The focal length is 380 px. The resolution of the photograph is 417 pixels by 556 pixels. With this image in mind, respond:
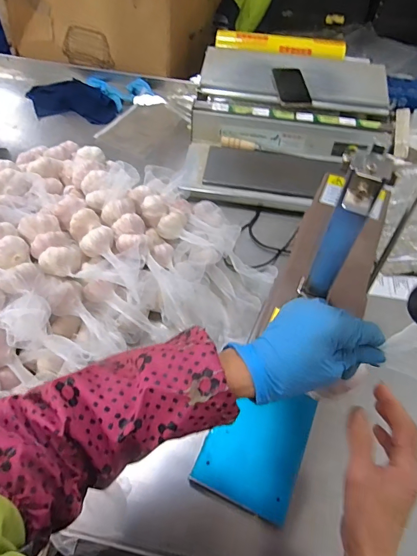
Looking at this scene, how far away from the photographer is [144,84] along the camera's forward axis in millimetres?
1142

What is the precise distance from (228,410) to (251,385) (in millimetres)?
30

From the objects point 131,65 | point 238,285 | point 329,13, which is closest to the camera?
point 238,285

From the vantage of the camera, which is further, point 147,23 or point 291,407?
point 147,23

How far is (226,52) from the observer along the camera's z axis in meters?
1.04

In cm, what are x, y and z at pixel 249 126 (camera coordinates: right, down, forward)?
(10.1, -37.3, 92.4)

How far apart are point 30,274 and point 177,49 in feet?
2.85

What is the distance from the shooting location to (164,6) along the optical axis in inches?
39.84

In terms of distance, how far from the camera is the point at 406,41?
1311 millimetres

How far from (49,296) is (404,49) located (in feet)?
4.66

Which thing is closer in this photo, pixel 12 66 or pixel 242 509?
pixel 242 509

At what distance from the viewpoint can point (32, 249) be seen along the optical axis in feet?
2.09

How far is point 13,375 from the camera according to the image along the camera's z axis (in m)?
0.60

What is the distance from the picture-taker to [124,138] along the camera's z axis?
105.1 centimetres

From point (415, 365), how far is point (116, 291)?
572 mm

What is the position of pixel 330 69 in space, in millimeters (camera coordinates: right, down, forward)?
(321, -550, 987)

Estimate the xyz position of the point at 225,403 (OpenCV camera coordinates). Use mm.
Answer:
(14, 106, 328)

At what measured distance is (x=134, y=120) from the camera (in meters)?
1.10

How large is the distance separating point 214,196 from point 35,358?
52.1cm

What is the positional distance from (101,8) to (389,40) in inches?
39.15

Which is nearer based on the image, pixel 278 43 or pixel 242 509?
pixel 242 509

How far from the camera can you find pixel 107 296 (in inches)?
25.63

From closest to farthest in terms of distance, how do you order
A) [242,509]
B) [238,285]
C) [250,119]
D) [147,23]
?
[242,509] → [238,285] → [250,119] → [147,23]
